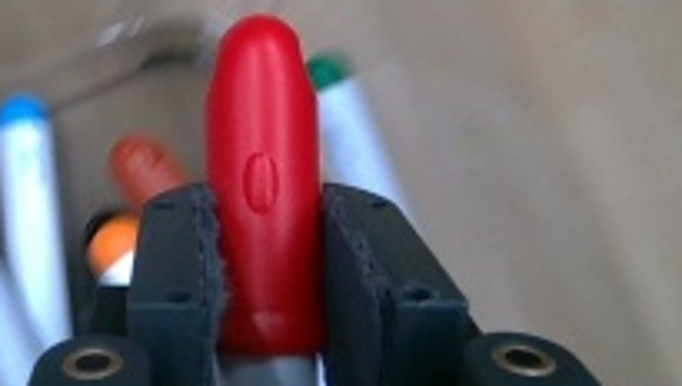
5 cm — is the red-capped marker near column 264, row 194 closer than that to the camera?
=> Nope.
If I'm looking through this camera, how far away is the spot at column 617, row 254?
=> 25.9 cm.
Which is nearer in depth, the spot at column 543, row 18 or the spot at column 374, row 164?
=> The spot at column 374, row 164.
